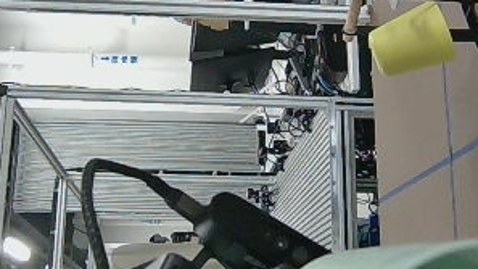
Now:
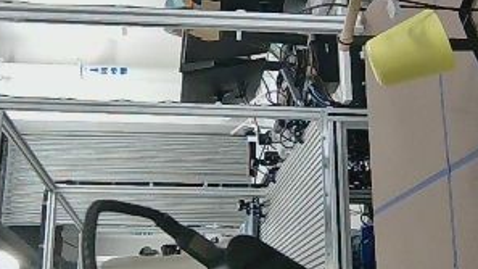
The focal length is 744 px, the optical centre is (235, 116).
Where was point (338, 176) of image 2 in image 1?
[346, 164]
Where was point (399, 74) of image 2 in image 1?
[402, 64]
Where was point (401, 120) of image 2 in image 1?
[406, 109]
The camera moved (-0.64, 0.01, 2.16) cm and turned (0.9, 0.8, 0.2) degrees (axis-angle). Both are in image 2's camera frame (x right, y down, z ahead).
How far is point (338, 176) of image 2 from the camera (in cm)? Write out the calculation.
Match in image 1: (346, 164)
Lens distortion: small
Without the rotation = (346, 164) rotated by (-0.9, -0.8, -0.2) degrees = (336, 175)
Shift in x = 336 − 338 = -2 px, too small to triangulate
Estimated depth ≈ 208.9 cm
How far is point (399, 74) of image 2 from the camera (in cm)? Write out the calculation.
Match in image 1: (402, 64)
Lens distortion: small
Without the rotation = (402, 64) rotated by (-0.9, -0.8, -0.2) degrees = (391, 75)
Shift in x = 391 − 399 = -8 px, too small to triangulate
Estimated depth ≈ 83.9 cm
